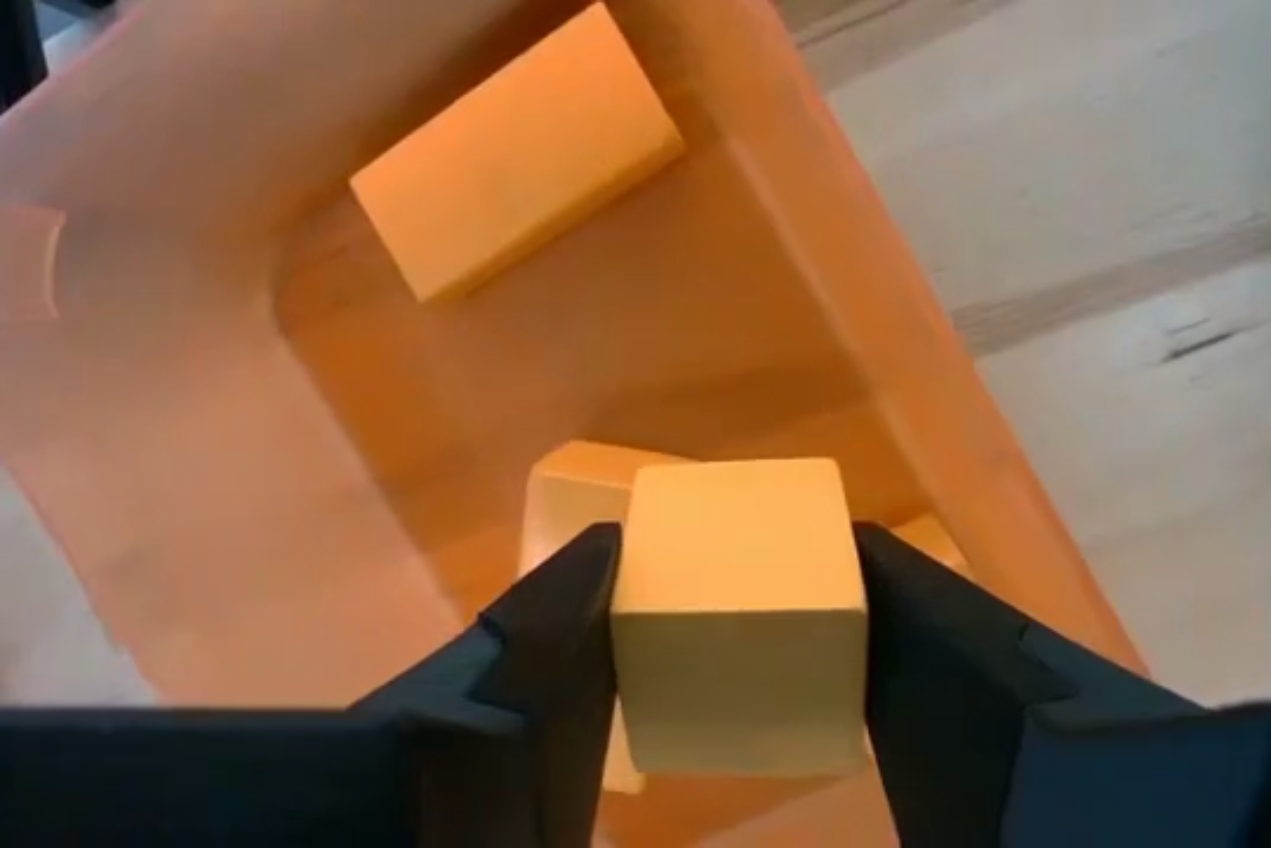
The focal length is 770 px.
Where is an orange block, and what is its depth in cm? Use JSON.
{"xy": [559, 133], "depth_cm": 14.2}
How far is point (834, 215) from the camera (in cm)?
15.2
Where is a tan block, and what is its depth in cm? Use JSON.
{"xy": [737, 608], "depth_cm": 8.3}
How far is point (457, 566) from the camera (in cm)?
17.9
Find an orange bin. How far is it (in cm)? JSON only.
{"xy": [271, 427], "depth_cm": 17.0}
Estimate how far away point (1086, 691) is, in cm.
6.2
